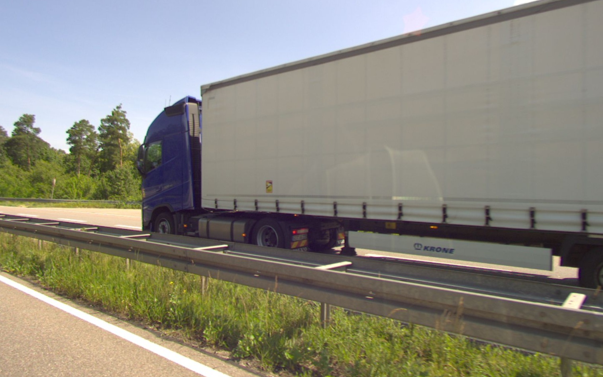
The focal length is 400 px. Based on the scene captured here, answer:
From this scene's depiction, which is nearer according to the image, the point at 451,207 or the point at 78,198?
the point at 451,207

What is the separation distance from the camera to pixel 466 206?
6.02 m

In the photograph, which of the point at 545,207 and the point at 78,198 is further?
the point at 78,198

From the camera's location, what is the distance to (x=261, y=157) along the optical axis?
10.2m

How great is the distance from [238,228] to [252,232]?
58 centimetres

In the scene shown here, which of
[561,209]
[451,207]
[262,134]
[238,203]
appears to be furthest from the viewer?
[262,134]

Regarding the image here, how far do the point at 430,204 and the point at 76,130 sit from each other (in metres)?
84.1

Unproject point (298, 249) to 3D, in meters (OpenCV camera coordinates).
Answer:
(-0.06, 1.18, 7.90)

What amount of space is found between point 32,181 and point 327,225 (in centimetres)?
7297

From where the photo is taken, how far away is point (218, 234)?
9239 millimetres

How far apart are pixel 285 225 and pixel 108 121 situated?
7446 cm

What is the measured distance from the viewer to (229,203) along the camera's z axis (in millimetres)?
9099

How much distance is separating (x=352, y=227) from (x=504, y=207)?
3.72 m

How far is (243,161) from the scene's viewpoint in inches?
378

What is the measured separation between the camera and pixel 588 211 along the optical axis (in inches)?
205

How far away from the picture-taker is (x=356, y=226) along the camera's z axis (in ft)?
29.3

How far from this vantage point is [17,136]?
76765 millimetres

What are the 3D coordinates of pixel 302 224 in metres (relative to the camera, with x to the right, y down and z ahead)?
(0.01, 0.85, 9.75)

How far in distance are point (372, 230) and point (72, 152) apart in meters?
80.2

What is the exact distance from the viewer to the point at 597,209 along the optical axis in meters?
5.14

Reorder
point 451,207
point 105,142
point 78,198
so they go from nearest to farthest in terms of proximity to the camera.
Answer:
point 451,207 < point 78,198 < point 105,142

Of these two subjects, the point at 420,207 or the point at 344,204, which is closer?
the point at 420,207

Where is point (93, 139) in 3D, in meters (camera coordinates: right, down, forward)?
(-41.28, -9.39, 76.66)
